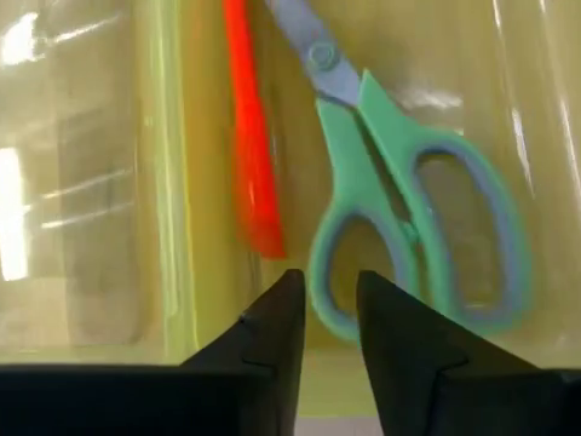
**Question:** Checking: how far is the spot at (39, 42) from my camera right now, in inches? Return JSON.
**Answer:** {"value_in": 8.1}

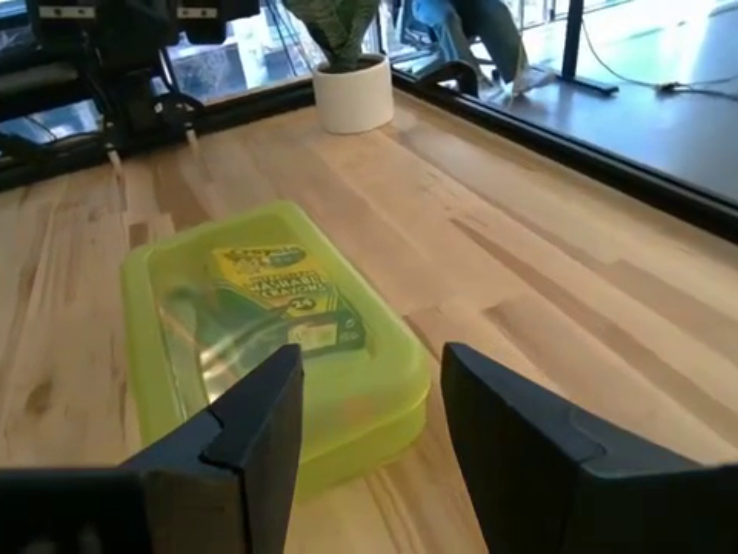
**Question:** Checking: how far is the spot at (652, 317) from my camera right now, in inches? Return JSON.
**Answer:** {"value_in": 12.5}

